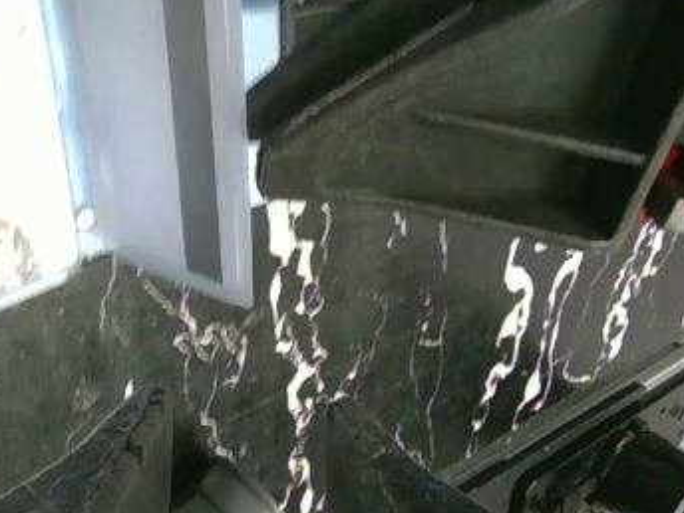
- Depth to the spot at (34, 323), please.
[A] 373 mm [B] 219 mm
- B
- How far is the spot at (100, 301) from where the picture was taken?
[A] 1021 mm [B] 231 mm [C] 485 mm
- B
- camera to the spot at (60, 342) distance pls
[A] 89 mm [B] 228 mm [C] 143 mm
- B
